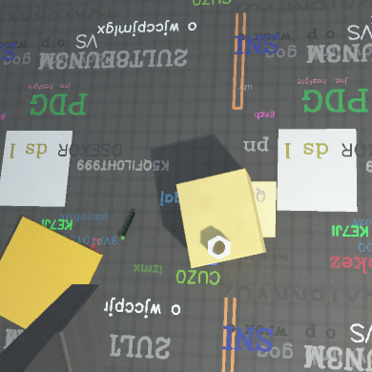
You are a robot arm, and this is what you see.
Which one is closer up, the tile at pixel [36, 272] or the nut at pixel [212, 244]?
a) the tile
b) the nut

b) the nut

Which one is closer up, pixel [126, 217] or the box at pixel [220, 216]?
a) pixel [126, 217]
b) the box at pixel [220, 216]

b) the box at pixel [220, 216]

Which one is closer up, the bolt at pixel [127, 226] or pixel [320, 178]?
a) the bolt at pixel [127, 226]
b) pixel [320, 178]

b) pixel [320, 178]

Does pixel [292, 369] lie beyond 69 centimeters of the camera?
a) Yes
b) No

b) No

